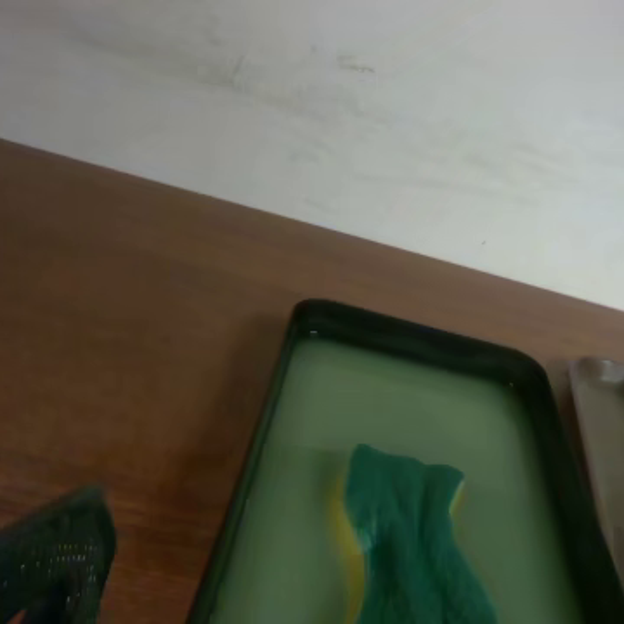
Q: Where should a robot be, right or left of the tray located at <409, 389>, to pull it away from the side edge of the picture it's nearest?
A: left
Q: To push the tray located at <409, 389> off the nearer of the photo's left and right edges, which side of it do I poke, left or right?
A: left
